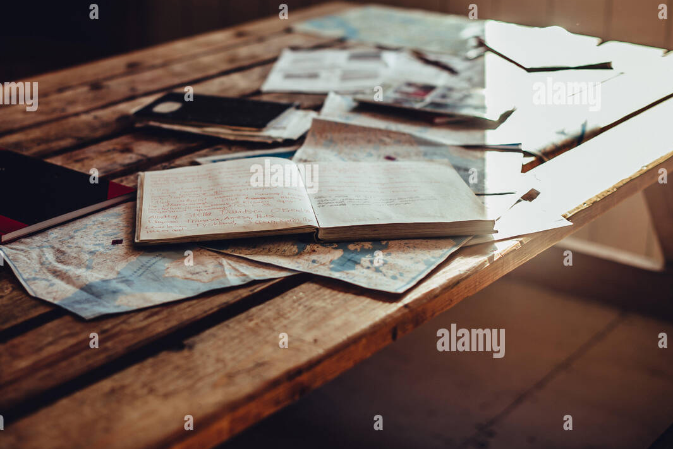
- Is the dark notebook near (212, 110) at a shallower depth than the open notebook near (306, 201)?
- No.
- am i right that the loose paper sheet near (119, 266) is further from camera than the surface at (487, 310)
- No.
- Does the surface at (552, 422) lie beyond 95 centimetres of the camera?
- Yes.
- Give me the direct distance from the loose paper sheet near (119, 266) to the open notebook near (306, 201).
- About 24.0 centimetres.
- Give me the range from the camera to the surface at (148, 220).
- About 135.4 centimetres.
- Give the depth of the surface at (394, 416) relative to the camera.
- About 205.8 centimetres.
